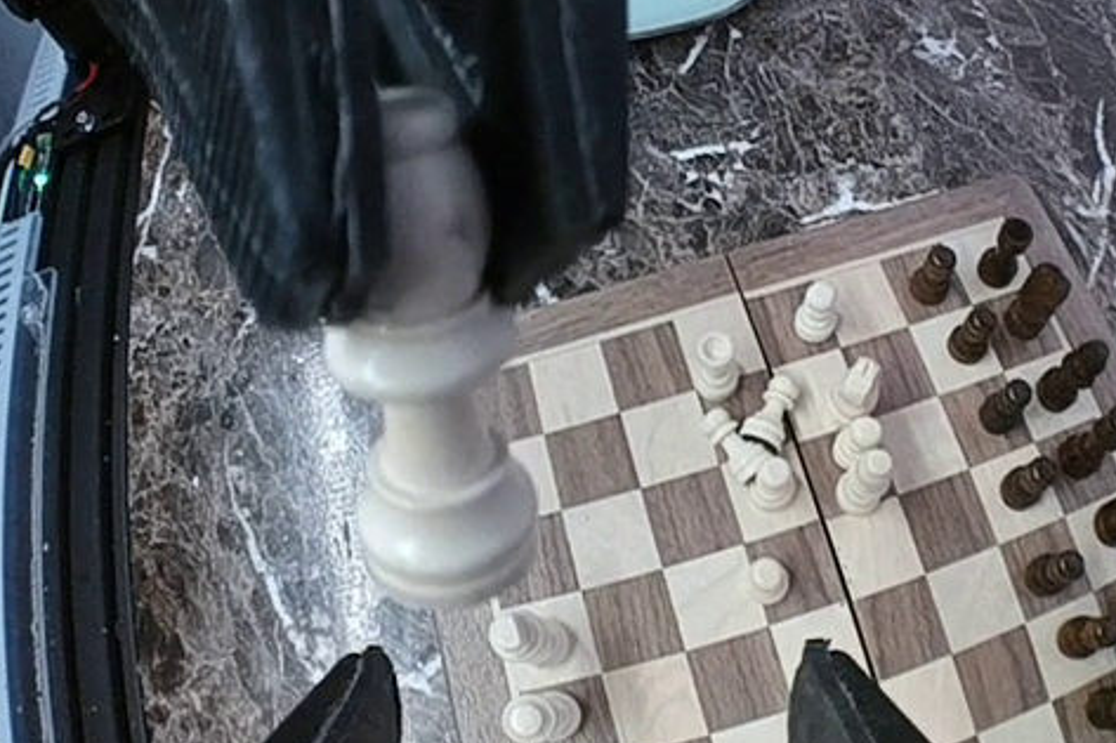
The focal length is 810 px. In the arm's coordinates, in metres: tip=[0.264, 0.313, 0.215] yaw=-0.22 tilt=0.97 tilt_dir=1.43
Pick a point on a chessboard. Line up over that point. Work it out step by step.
Chessboard: at (678, 671)
Where the gripper would land: (657, 699)
Offset right in the image ≈ 0.007 m
Offset up in the image ≈ 0.010 m
Image right, in the arm's axes = (cos(yaw), sin(yaw)) = (cos(-0.22), sin(-0.22)) = (0.976, -0.218)
Image up, in the arm's axes = (-sin(yaw), cos(yaw)) = (0.218, 0.976)
Move = offset right × image right + offset up × image up = 0.007 × (0.976, -0.218) + 0.010 × (0.218, 0.976) = (0.009, 0.008) m
Target = tip + move = (0.264, 0.313) + (0.009, 0.008) = (0.273, 0.321) m
Distance to move = √(0.009² + 0.008²) = 0.012 m
Lined up already (within 0.02 m)? 0.012 < 0.02, so yes
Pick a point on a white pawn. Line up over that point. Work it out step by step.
White pawn: at (815, 319)
Where the gripper would land: (657, 699)
Offset right in the image ≈ 0.064 m
Offset up in the image ≈ 0.132 m
Image right, in the arm's axes = (cos(yaw), sin(yaw)) = (cos(-0.22), sin(-0.22)) = (0.976, -0.218)
Image up, in the arm's axes = (-sin(yaw), cos(yaw)) = (0.218, 0.976)
Move = offset right × image right + offset up × image up = 0.064 × (0.976, -0.218) + 0.132 × (0.218, 0.976) = (0.091, 0.115) m
Target = tip + move = (0.264, 0.313) + (0.091, 0.115) = (0.355, 0.428) m
Distance to move = √(0.091² + 0.115²) = 0.147 m
Lined up already (within 0.02 m)? 0.147 ≥ 0.02, so no
